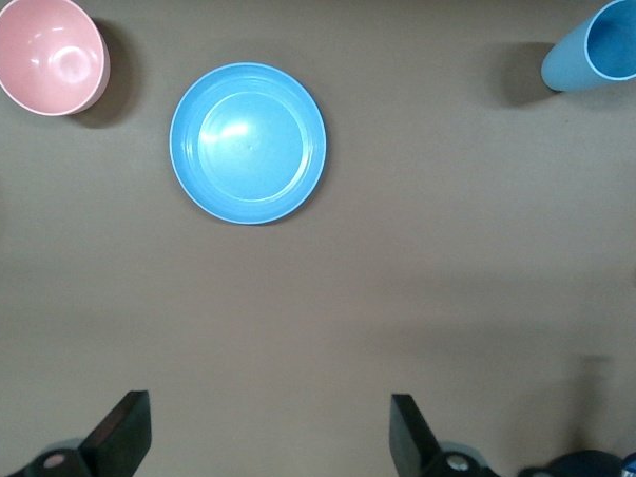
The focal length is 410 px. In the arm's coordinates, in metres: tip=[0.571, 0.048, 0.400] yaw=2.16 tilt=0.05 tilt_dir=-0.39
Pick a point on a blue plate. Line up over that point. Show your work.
Blue plate: at (248, 136)
Where the gripper would land: (301, 257)
Offset right in the image ≈ -0.066 m
Offset up in the image ≈ 0.160 m
Image right, in the arm's axes = (cos(yaw), sin(yaw)) = (cos(2.16), sin(2.16)) = (-0.556, 0.831)
Image up, in the arm's axes = (-sin(yaw), cos(yaw)) = (-0.831, -0.556)
Move = offset right · image right + offset up · image up = -0.066 · (-0.556, 0.831) + 0.160 · (-0.831, -0.556) = (-0.096, -0.144) m
Goal = tip + move = (0.571, 0.048) + (-0.096, -0.144) = (0.475, -0.096) m
Length of the move = √((-0.096)² + (-0.144)²) = 0.173 m
Lined up before the move (within 0.02 m)? 0.173 ≥ 0.02, so no
